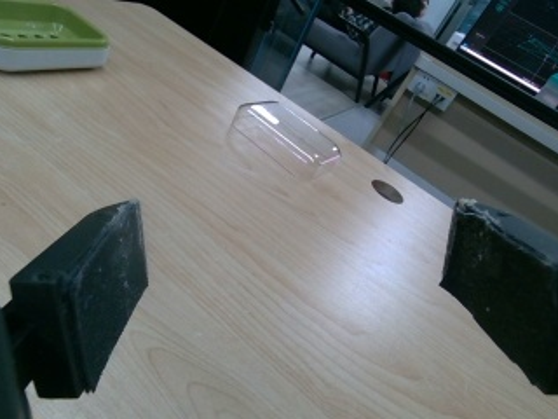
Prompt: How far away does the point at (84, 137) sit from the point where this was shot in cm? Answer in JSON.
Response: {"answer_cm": 33.5}

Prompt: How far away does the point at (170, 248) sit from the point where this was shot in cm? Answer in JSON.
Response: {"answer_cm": 27.9}

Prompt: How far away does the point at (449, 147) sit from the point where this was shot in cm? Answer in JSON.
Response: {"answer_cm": 155.5}

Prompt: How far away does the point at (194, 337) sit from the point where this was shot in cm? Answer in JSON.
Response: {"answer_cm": 23.3}

